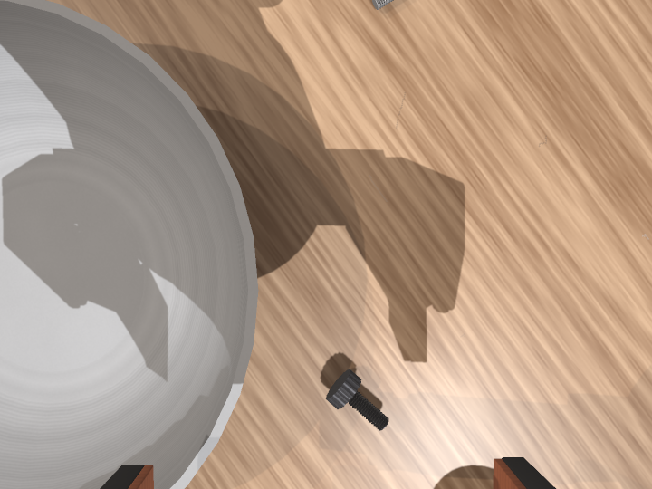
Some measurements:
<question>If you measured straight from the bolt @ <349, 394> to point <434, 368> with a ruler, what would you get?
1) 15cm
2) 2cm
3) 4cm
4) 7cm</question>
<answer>3</answer>
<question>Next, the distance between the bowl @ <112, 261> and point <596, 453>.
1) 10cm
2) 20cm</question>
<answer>2</answer>
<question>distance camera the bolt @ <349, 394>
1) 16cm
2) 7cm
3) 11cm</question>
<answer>1</answer>
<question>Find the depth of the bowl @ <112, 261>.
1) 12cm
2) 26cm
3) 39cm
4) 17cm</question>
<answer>4</answer>
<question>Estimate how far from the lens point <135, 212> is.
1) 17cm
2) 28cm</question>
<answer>1</answer>
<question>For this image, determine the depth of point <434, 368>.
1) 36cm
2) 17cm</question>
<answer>2</answer>
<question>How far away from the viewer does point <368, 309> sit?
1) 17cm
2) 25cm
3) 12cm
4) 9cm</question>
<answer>1</answer>
